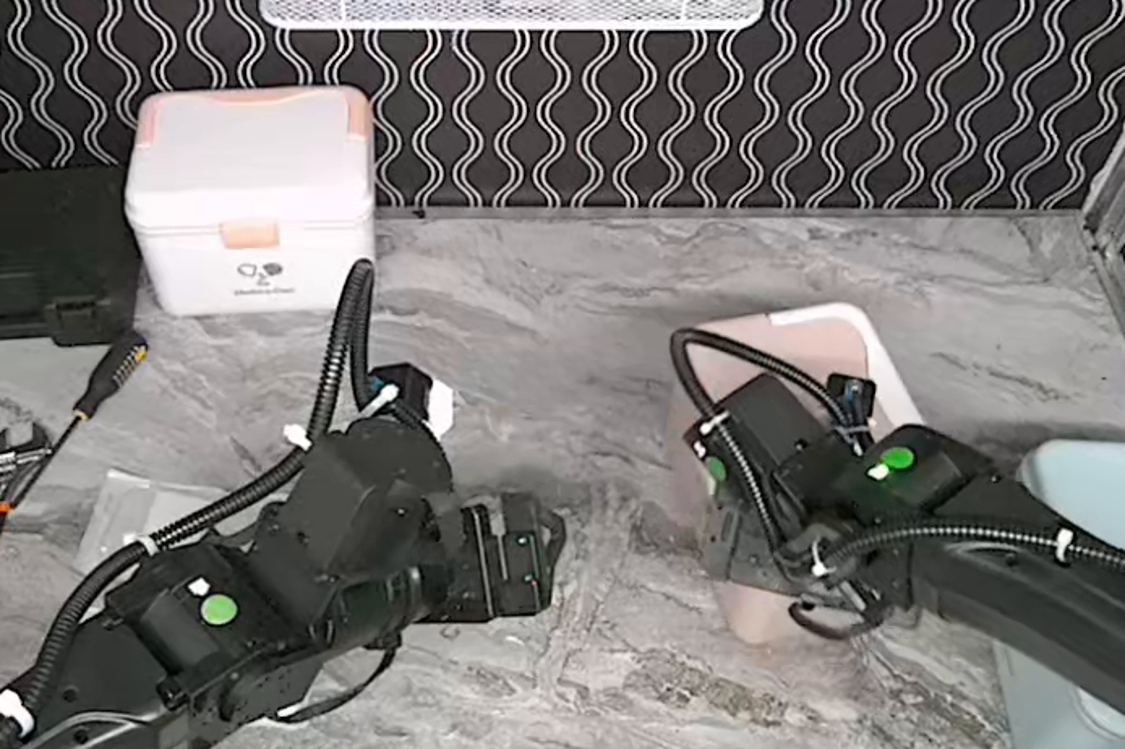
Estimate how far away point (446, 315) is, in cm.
116.0
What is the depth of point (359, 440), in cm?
57.8
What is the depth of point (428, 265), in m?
1.200
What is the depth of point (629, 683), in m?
0.924
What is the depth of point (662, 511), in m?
1.011
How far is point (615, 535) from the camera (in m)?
1.000
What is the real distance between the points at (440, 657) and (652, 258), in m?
0.466
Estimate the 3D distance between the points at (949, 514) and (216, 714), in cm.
35.2
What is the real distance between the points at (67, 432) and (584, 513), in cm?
45.6
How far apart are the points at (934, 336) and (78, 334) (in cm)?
79.4
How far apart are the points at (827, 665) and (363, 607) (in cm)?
47.9
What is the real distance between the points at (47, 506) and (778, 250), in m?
0.731
